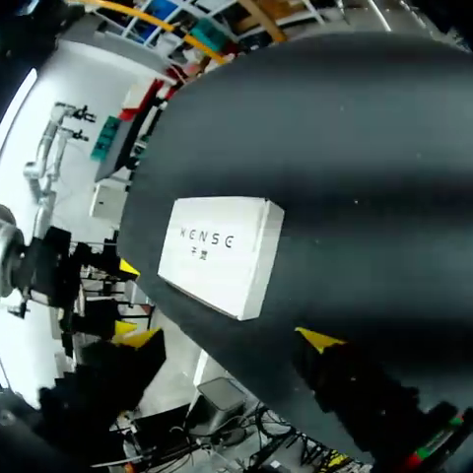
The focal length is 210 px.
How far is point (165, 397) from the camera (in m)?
1.732
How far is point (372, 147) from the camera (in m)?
0.176
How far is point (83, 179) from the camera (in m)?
2.252
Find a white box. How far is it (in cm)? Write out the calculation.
Pixel: (219, 250)
Edge pixels: (205, 304), (232, 197)
Span in the image = sqrt((232 - 205)^2 + (304 - 197)^2) = 110 px
Actual span: about 15.0 cm
Depth = focal length * actual span / span in the image = 210 * 15.0 / 110 = 28.6 cm
